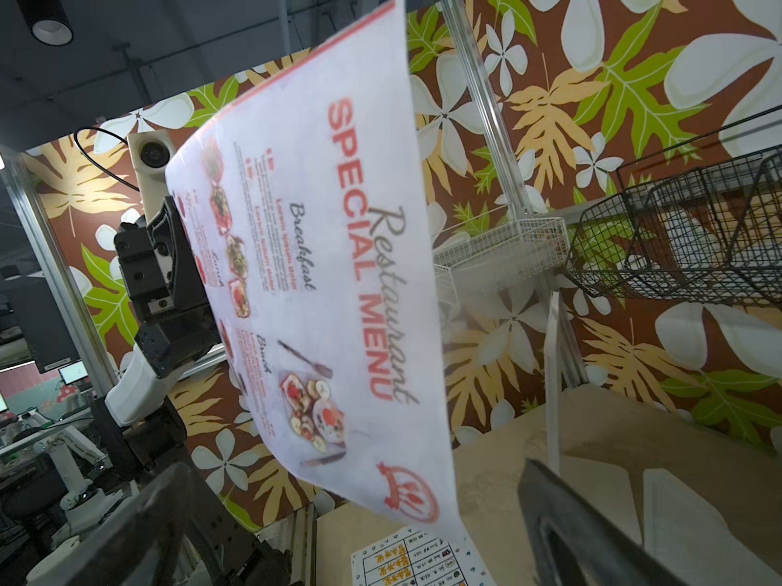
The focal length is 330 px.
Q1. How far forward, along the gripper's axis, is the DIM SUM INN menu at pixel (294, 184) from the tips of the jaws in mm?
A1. 39

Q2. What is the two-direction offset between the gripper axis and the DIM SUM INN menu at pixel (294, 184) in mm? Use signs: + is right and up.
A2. (-18, 71)

